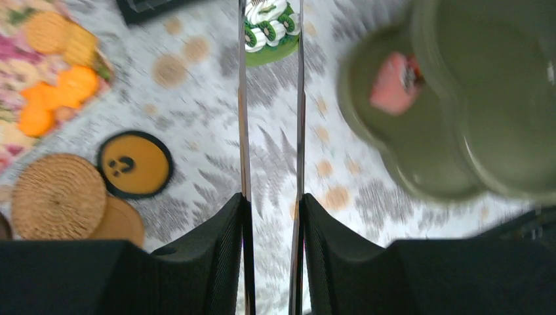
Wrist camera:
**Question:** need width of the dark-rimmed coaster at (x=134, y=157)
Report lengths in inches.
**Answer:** 3.2 in

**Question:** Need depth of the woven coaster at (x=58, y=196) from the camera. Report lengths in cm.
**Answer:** 31.2 cm

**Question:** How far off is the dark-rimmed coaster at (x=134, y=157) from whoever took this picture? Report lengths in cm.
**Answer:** 32.9 cm

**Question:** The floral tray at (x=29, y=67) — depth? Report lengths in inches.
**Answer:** 12.5 in

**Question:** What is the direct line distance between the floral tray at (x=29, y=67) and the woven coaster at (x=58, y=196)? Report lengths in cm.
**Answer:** 15.1 cm

